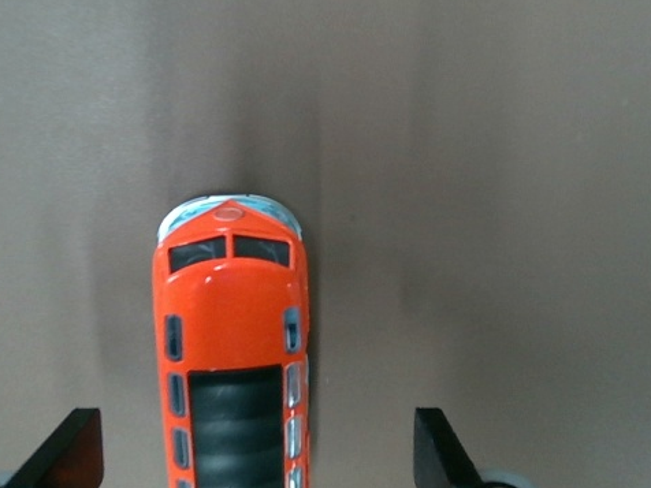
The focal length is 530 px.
Query: Can you tell if the bus at (231, 357) is more than 10 in away from the camera? Yes or no?
Result: No
Query: Is the point at (156, 107) nearer the camera than the point at (620, 60), or is it the reverse?
Result: The point at (156, 107)
Query: Let me know whether the point at (36, 390) is farther from the camera than 16 in. Yes or no?
Result: No
